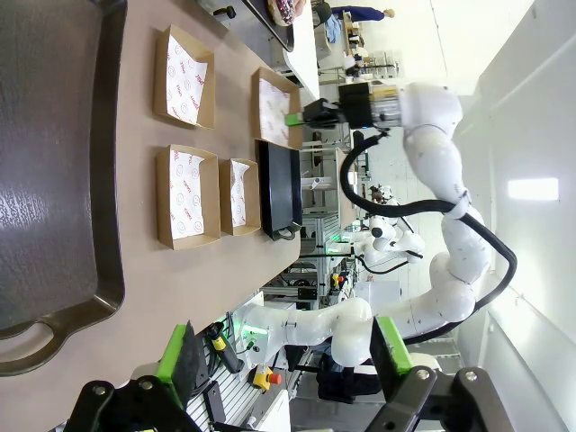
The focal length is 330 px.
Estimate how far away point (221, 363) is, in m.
0.84
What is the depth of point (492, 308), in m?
3.17
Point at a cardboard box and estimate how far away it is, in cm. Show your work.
Position in the image: (209, 166)
Opposite edges: (186, 146), (190, 248)
Span in the image = √((190 − 186)² + (248 − 146)²) = 102 px
Physical span ≈ 15.9 cm
Depth = focal length × physical span ÷ span in the image = 330 × 15.9 ÷ 102 = 51.4 cm
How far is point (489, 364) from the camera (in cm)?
300.2
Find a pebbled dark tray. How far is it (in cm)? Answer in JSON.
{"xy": [60, 265], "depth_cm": 26.9}
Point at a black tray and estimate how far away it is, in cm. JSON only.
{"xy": [281, 193], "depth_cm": 92.5}
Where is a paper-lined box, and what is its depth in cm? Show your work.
Position in the image: (186, 170)
Opposite edges: (186, 146), (190, 248)
Span in the image = √((190 − 186)² + (248 − 146)²) = 102 px
Physical span ≈ 15.9 cm
Depth = focal length × physical span ÷ span in the image = 330 × 15.9 ÷ 102 = 51.4 cm
